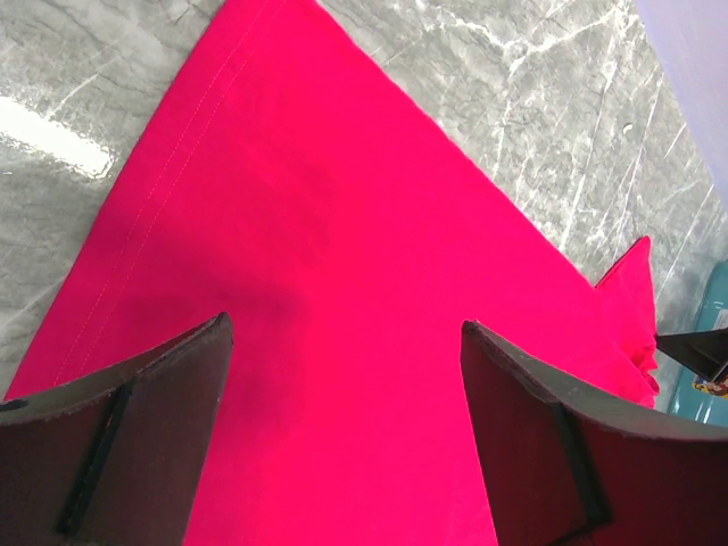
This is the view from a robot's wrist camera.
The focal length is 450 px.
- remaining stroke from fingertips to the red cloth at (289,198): 4.0 inches
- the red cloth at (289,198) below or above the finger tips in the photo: above
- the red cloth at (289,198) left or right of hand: left
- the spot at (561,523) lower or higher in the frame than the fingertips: lower
